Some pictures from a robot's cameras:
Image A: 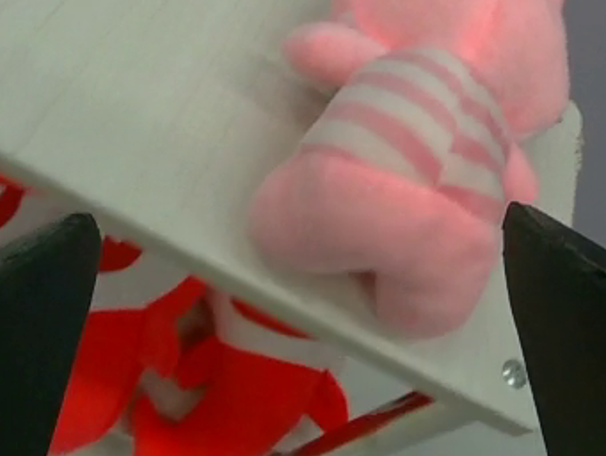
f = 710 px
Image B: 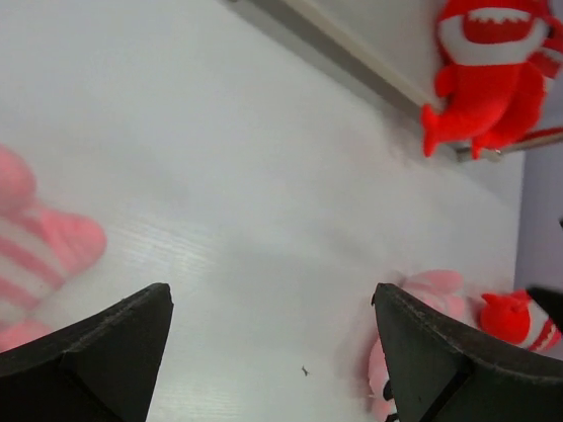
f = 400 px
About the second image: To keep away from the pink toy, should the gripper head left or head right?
Right.
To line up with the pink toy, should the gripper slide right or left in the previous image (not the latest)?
Right.
